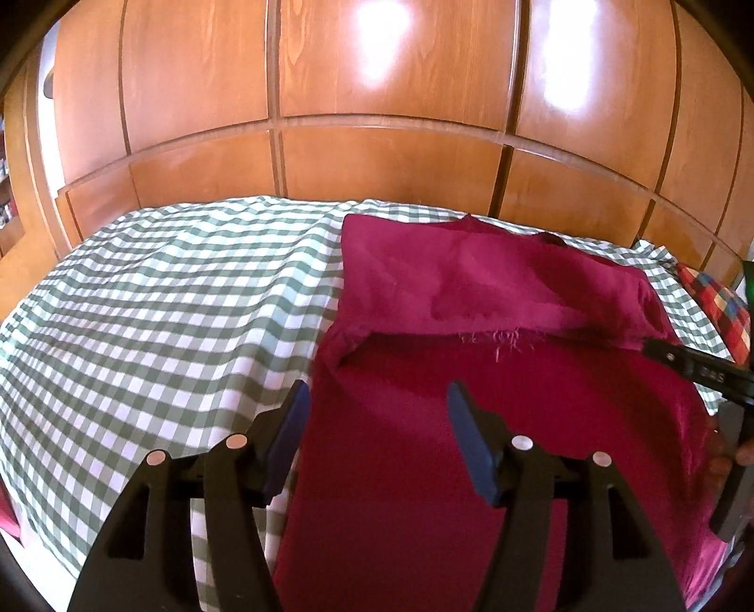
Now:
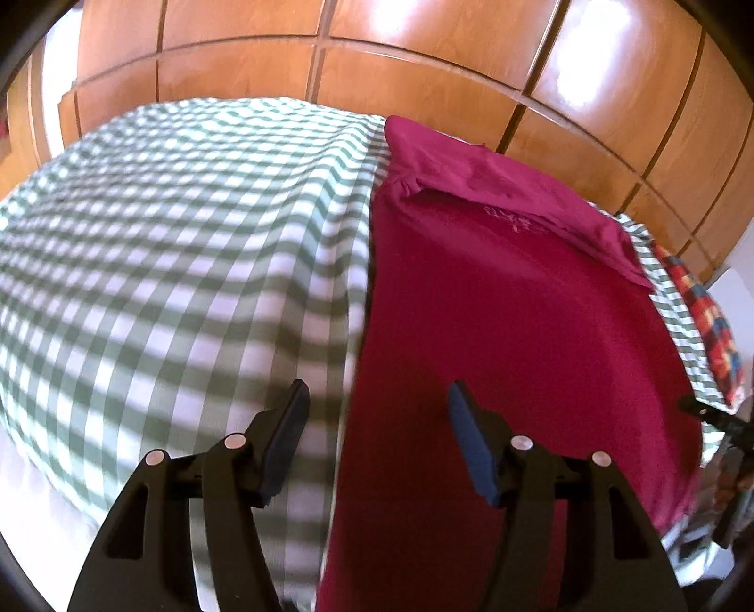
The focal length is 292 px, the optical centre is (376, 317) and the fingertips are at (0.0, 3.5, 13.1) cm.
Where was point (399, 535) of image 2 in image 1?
out of view
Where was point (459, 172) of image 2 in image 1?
[421, 292]
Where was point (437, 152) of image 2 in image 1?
[396, 262]
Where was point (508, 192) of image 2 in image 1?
[484, 310]
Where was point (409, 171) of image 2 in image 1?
[355, 313]
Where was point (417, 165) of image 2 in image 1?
[367, 296]
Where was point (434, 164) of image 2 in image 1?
[388, 288]
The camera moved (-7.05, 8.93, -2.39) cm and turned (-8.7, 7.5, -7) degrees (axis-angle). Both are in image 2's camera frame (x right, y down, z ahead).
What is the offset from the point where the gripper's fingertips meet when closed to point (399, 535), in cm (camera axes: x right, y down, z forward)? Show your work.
Match in image 1: out of view, so can't triangulate
Depth ≈ 8.5 cm
Right of the camera ≈ 0.9 cm
Down from the camera ≈ 8.1 cm
From the fingertips = (right, down, depth) − fingertips = (0.9, 8.1, 8.5) − (0.0, 3.5, 13.1) = (0.9, 4.6, -4.6) cm
If I closed now, would that point be between the fingertips? no
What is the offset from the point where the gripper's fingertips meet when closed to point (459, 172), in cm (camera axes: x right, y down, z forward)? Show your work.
Match in image 1: (421, 292)
Lens distortion: too large to triangulate
Depth ≈ 24.8 cm
Right of the camera ≈ 8.0 cm
Down from the camera ≈ -14.0 cm
From the fingertips = (right, down, depth) − fingertips = (8.0, -14.0, 24.8) − (0.0, 3.5, 13.1) = (8.0, -17.5, 11.7) cm
If I closed now, would that point be between the fingertips? no
